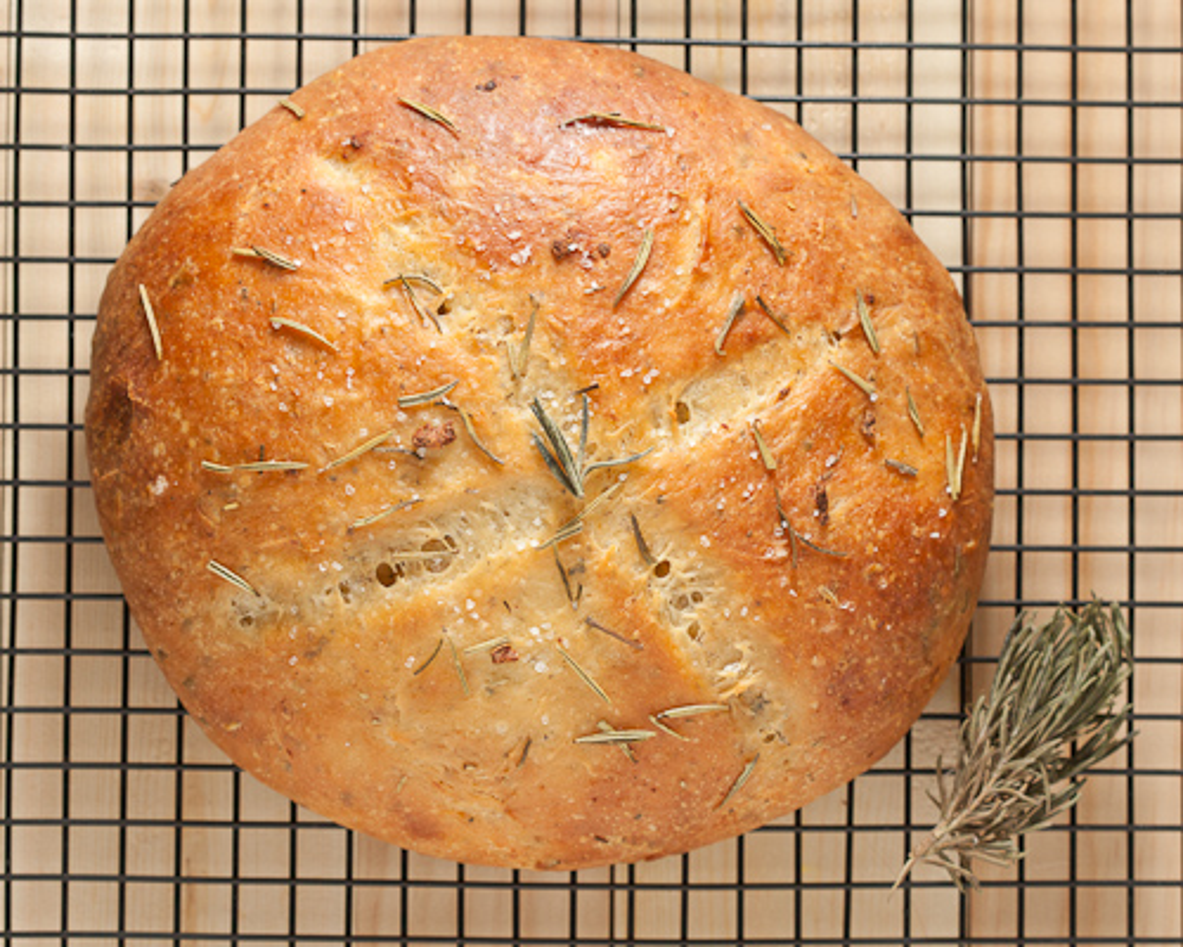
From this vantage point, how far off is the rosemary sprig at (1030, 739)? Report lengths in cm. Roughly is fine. 36 centimeters.
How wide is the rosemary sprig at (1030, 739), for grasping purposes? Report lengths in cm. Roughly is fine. 3 centimeters.
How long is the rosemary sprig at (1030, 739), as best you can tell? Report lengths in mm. 82 millimeters.
